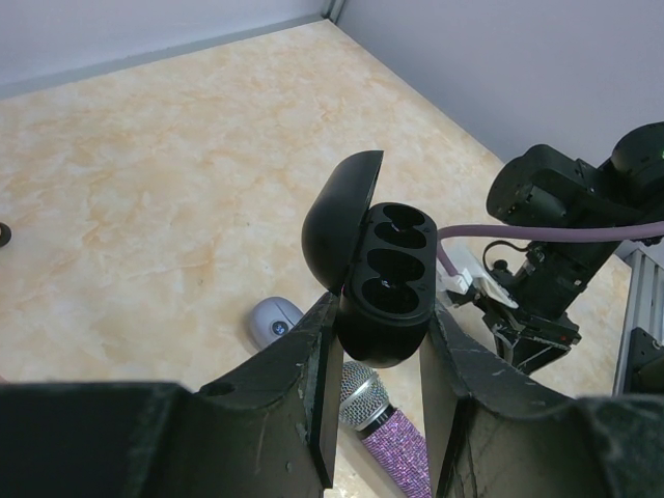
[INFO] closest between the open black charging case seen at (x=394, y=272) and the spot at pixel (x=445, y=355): the spot at pixel (x=445, y=355)
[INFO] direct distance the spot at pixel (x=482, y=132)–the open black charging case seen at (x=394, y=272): 78.3 cm
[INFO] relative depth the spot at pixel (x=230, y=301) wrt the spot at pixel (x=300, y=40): -31.9 cm
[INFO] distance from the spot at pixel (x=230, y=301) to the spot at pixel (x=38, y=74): 32.4 cm
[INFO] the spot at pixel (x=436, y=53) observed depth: 80.3 cm
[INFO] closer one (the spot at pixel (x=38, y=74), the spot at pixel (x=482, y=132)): the spot at pixel (x=38, y=74)
